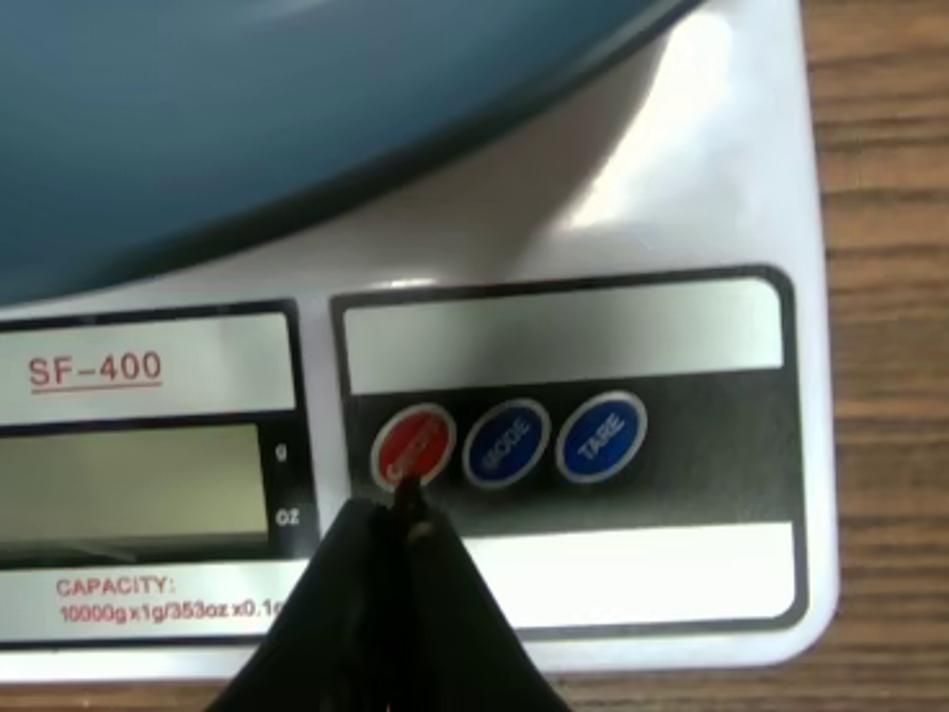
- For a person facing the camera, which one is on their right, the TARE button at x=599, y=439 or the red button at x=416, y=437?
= the red button
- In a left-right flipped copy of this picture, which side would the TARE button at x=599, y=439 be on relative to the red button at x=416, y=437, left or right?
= left
